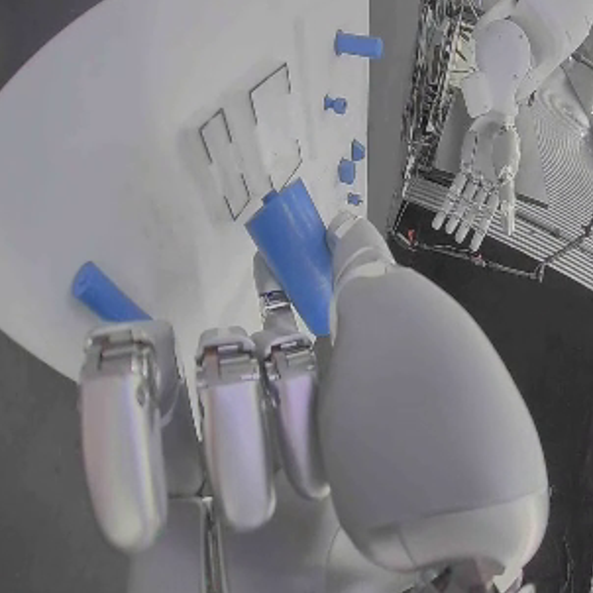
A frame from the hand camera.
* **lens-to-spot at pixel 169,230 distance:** 139 mm
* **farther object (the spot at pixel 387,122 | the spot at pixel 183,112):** The spot at pixel 387,122
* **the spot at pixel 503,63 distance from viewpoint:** 217 mm
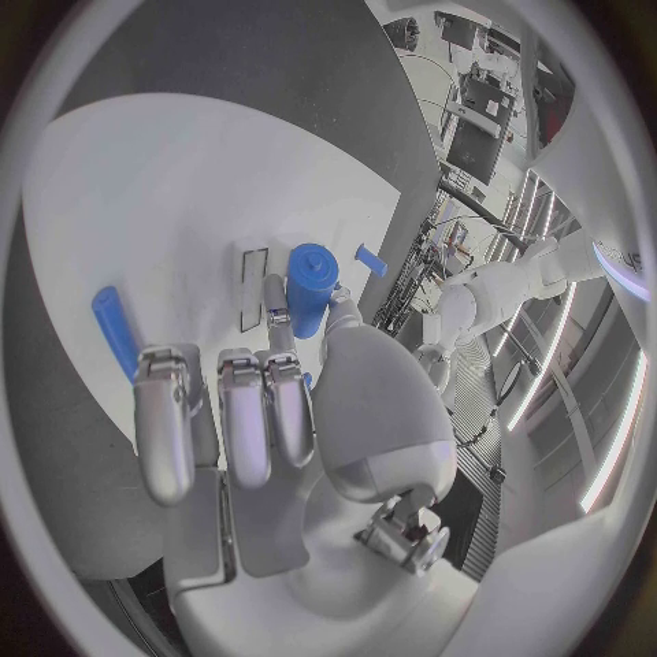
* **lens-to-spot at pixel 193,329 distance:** 108 mm
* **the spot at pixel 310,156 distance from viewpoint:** 110 mm
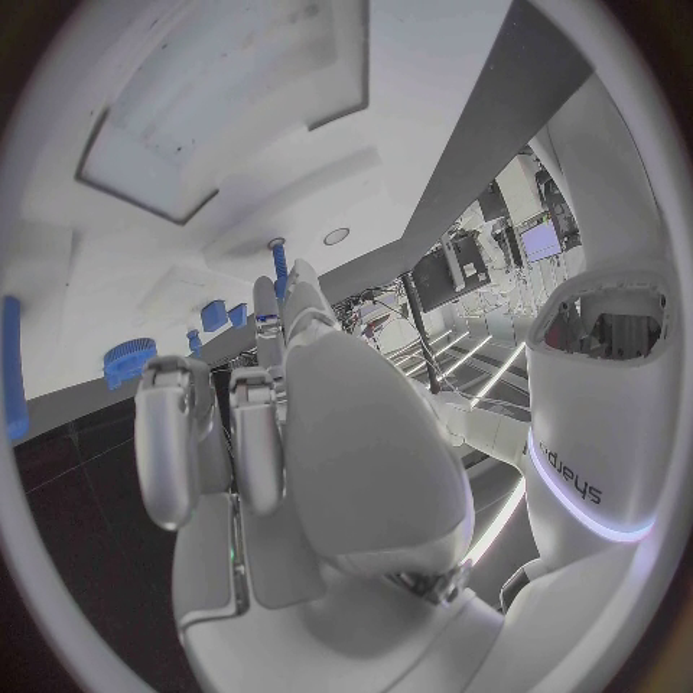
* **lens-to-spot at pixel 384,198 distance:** 127 mm
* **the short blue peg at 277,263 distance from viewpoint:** 115 mm
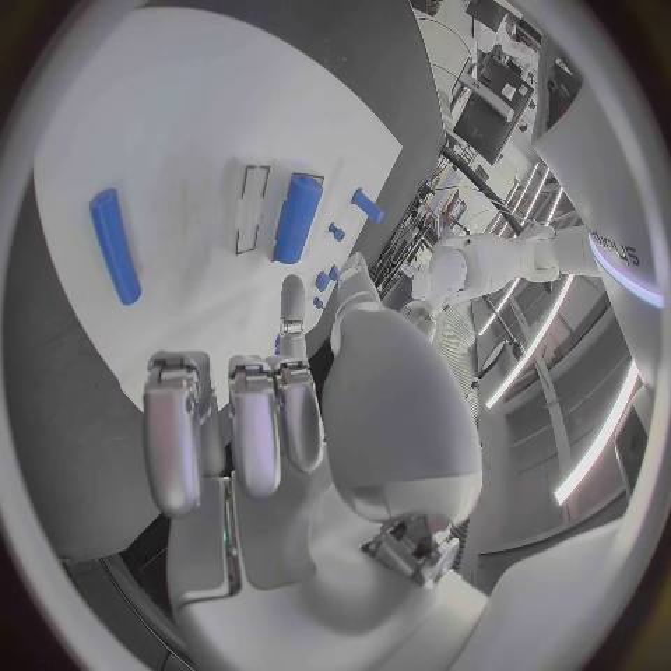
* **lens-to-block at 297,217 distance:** 133 mm
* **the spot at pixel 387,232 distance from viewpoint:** 555 mm
